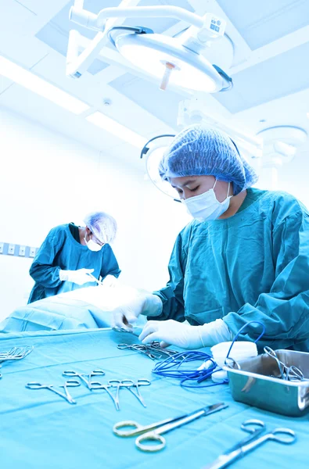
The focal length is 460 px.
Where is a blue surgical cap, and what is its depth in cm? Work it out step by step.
Location: (206, 158)
Opposite edges: (168, 148), (254, 171)
Apparent span = √((254 − 168)² + (171 − 148)²) = 89 px
Real span ≈ 25.5 cm
Depth = focal length × real span ÷ apparent span = 460 × 25.5 ÷ 89 = 131.8 cm
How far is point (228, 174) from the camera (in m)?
1.34
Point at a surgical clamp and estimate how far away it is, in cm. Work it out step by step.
Location: (52, 388)
Opposite edges: (26, 384), (79, 385)
Apparent span = √((79 − 26)² + (385 − 384)²) = 53 px
Real span ≈ 10.3 cm
Depth = focal length × real span ÷ apparent span = 460 × 10.3 ÷ 53 = 89.4 cm
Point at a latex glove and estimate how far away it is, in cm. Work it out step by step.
Location: (185, 334)
Opposite edges: (141, 333), (230, 334)
Apparent span = √((230 − 141)² + (334 − 333)²) = 89 px
Real span ≈ 22.4 cm
Depth = focal length × real span ÷ apparent span = 460 × 22.4 ÷ 89 = 115.8 cm
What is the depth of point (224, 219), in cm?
138.4
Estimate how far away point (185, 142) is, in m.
1.32
